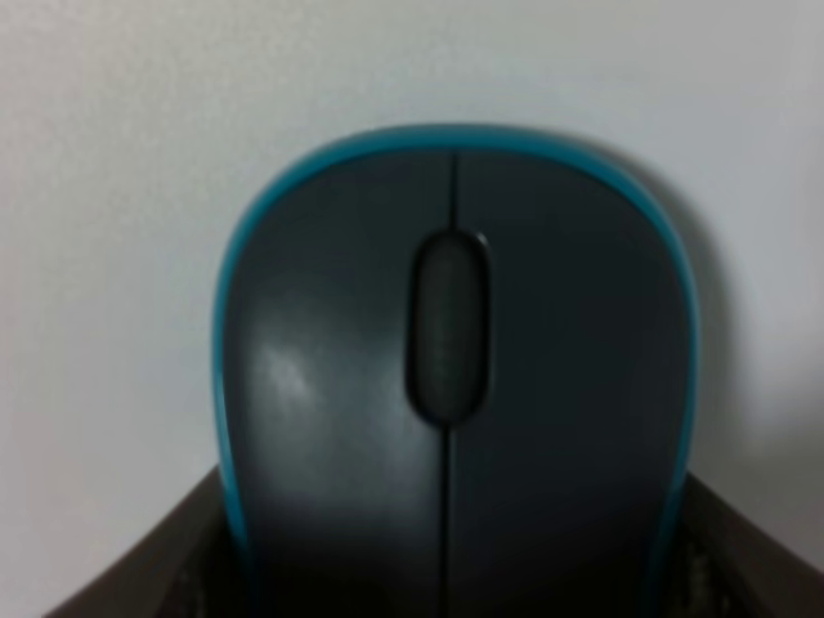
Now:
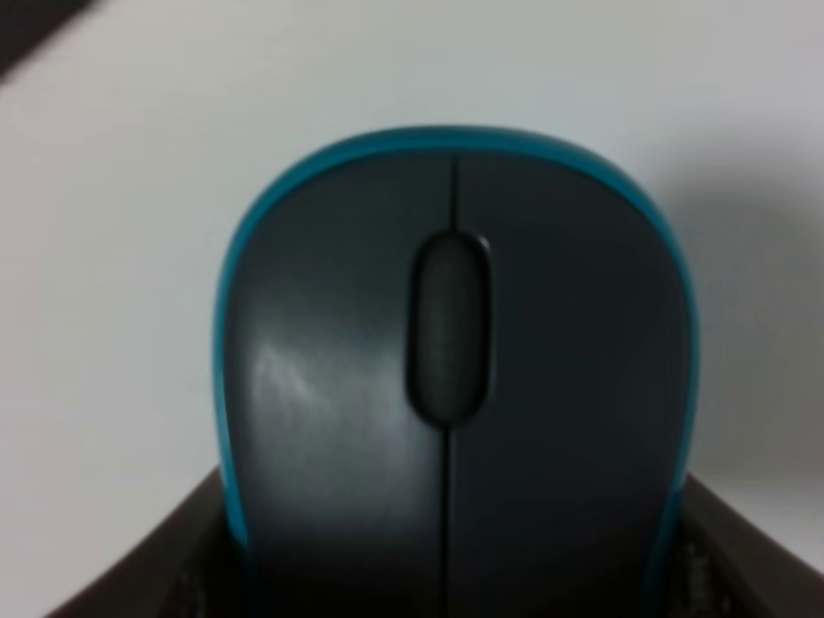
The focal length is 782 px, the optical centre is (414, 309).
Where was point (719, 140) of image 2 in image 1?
[715, 134]
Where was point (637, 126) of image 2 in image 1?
[566, 111]
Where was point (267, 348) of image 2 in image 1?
moved
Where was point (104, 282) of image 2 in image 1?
out of view
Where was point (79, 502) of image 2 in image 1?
out of view
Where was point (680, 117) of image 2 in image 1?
[643, 92]
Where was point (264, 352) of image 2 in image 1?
moved
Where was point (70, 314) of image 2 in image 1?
out of view
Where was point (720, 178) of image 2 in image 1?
[718, 202]
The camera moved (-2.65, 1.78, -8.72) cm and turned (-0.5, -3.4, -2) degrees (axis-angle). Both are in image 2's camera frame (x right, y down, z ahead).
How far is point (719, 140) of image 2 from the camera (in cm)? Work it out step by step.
In image 1: (715, 134)
Lens distortion: small
With the camera's turn undone = (715, 134) rotated by (0.5, 3.4, 2) degrees = (777, 134)
Shift in x = 777 - 719 = 58 px
Pixels from centre = 777 - 414 = 363 px
Depth = (focal length · move right - pixels from centre · move ahead) / shift = (782 · (-2.65) - 363 · (-8.72)) / 58 = (-2072.3 - (-3165.36)) / 58 = 1093.06 / 58 = 18.8 cm
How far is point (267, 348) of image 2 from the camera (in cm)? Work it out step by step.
In image 1: it moved, so can't triangulate
Depth by eye ≈ 8.8 cm
